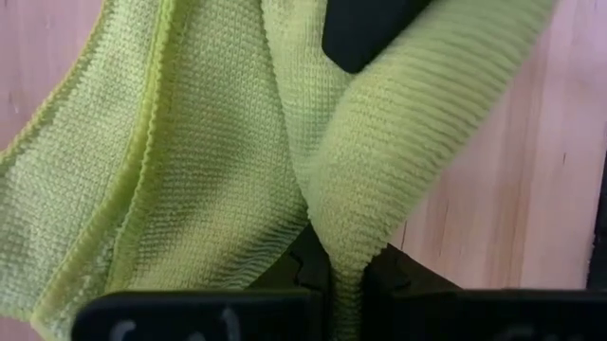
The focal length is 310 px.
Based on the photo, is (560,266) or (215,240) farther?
(560,266)

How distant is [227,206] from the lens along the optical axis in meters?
0.109

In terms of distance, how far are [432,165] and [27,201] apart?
0.121 metres

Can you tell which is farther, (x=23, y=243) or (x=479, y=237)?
(x=479, y=237)

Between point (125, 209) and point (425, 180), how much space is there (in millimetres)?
94

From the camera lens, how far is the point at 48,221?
0.095m

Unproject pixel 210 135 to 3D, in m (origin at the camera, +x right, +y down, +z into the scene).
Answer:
(-0.034, -0.013, 0.108)

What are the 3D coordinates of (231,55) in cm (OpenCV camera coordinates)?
(-2.6, -4.1, 10.6)

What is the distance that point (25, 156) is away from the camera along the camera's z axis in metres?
0.093

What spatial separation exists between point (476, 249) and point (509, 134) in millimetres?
55

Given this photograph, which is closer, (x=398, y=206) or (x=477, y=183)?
(x=398, y=206)

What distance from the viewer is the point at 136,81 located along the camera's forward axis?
9.9cm

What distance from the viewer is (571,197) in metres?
0.159

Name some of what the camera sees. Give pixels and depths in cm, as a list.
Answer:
- green towel (190, 161): 10.6 cm

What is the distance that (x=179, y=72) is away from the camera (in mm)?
101

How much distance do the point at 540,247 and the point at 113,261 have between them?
0.622ft

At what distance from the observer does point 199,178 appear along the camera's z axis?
108mm

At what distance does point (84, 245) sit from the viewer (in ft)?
0.319
